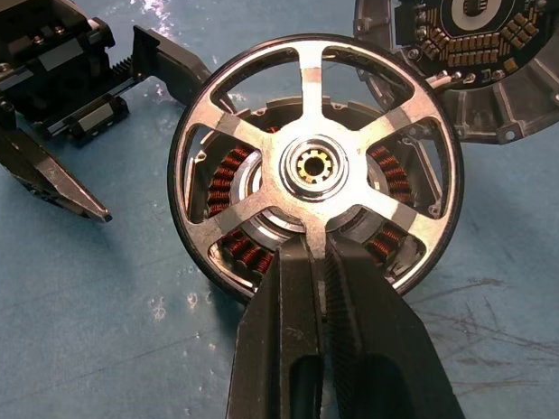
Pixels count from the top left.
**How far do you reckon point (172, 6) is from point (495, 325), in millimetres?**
Somewhere around 282 mm.

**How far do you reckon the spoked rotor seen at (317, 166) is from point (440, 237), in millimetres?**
Somewhere around 38 mm.

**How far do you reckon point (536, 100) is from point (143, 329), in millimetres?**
Somewhere around 162 mm.

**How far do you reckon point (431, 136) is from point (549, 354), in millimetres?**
Somewhere around 96 mm.

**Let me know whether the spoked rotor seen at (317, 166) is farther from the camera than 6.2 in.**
no

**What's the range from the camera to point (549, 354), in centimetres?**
Roughly 13.2 cm from the viewpoint.

